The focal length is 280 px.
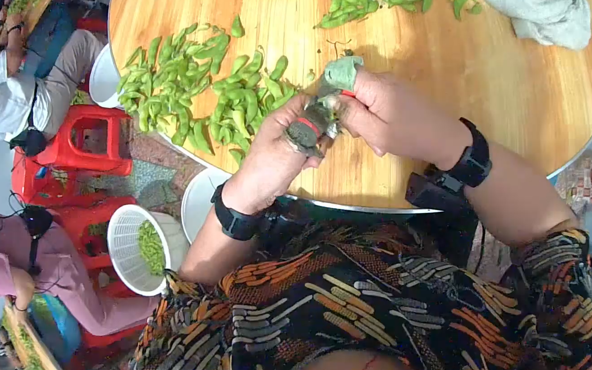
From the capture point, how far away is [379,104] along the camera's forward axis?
21.1cm

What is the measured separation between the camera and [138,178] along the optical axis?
1.302 meters

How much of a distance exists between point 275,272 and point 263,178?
86mm

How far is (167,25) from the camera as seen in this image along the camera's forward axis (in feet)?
1.225

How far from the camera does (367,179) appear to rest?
31.3 cm

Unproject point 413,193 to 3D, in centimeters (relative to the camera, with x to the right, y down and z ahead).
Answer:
(11.9, 0.9, 26.2)

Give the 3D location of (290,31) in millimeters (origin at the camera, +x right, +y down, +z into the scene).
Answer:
(-7, -203, 325)

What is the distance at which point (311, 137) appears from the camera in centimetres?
23.7

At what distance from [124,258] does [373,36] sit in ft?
4.397

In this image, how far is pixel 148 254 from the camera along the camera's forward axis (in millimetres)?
1207

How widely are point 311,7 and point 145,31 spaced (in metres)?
0.301

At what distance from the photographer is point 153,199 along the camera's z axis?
127.8cm

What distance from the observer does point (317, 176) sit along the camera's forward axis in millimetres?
325

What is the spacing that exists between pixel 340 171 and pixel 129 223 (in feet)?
3.930

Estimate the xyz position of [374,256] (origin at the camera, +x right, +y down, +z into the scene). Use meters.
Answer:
(0.075, 0.069, 0.252)

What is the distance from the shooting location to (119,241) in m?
1.113
